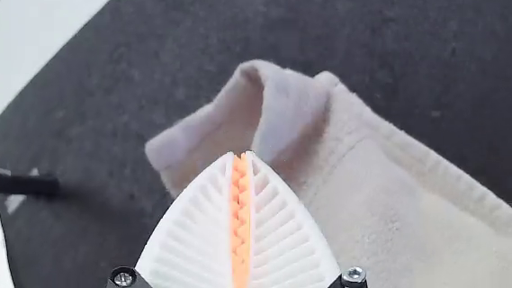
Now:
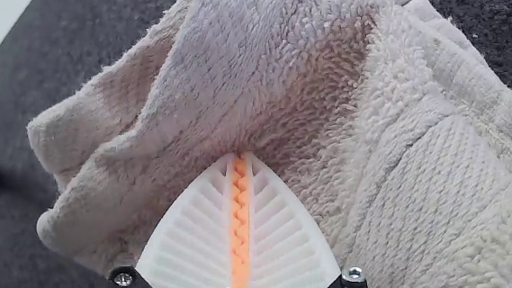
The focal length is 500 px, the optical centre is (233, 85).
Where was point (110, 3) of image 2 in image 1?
[140, 70]
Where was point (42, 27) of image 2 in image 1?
[72, 81]
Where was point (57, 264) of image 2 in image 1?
[124, 238]
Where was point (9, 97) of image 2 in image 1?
[47, 132]
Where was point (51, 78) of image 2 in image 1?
[94, 119]
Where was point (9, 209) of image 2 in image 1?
[66, 211]
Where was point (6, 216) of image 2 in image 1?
[63, 216]
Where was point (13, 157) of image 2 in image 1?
[64, 174]
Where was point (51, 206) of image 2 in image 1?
[113, 203]
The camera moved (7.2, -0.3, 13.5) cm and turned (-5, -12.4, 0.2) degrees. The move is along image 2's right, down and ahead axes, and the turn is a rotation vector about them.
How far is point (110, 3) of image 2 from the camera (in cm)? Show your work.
In image 1: (140, 70)
Lens distortion: too large to triangulate
Estimated depth ≈ 23.8 cm
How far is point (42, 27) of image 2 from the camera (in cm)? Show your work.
In image 1: (72, 81)
Lens distortion: too large to triangulate
Estimated depth ≈ 28.9 cm
